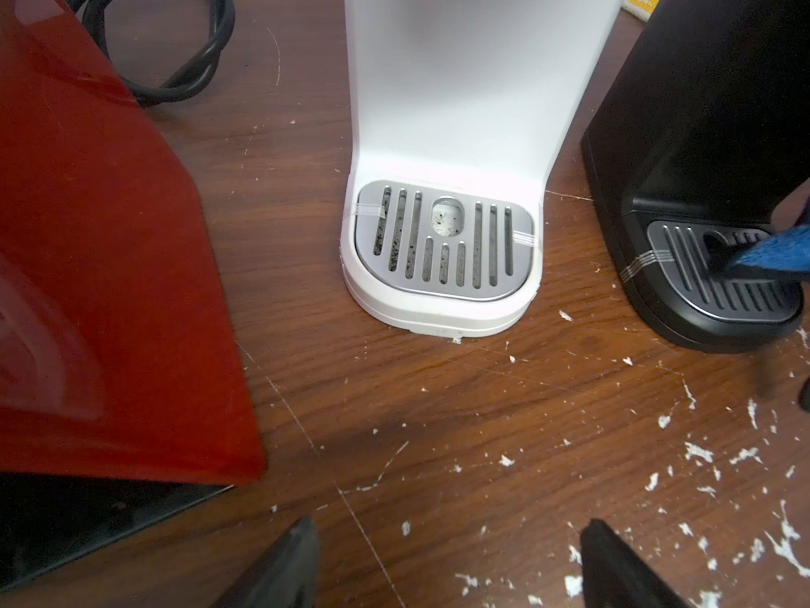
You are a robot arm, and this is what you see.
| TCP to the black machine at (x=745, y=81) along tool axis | 5.4 in. |
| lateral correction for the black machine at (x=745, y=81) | Right 5.8 in. |
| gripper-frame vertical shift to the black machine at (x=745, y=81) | Up 4.3 in. |
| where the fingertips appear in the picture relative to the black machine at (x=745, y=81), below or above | Below. |
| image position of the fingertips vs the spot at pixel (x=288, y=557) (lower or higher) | Higher. |
